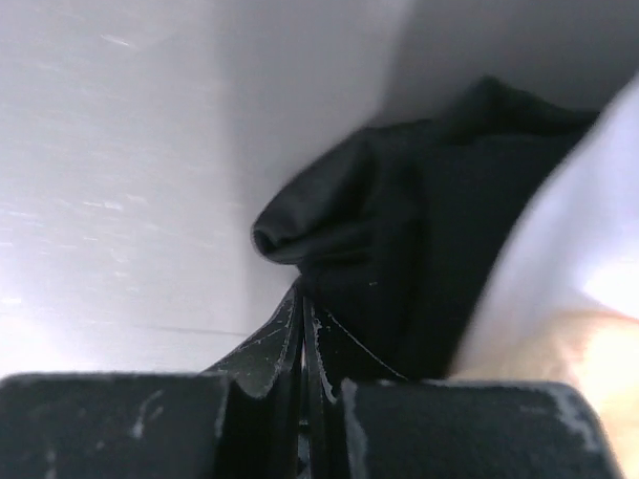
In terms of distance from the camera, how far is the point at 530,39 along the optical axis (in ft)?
0.279

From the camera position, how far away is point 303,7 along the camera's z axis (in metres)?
0.080

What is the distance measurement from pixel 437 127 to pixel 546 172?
1.38 inches

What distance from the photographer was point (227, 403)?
0.105 ft

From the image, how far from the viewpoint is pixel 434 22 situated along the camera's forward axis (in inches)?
3.25

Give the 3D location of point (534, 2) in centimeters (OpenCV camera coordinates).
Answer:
(4.2, -4.6, 8.0)

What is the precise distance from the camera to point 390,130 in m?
0.101

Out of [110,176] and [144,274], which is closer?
[110,176]

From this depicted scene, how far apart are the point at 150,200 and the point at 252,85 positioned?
0.154ft

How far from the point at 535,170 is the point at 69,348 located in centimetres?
19.3

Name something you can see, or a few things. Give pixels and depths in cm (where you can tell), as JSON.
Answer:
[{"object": "dark t-shirt", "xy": [419, 236], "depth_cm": 12.3}, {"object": "peach t-shirt", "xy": [576, 351]}]

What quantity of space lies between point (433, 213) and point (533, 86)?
0.133ft

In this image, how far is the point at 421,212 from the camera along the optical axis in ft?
0.389

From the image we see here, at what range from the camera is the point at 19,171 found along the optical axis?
107 millimetres

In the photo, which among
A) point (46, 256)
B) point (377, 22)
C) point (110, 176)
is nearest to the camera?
point (377, 22)

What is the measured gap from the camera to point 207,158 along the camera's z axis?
0.106 meters

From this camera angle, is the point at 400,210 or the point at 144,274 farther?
the point at 144,274

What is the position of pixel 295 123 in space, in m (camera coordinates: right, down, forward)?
(-0.006, -0.028, 0.099)
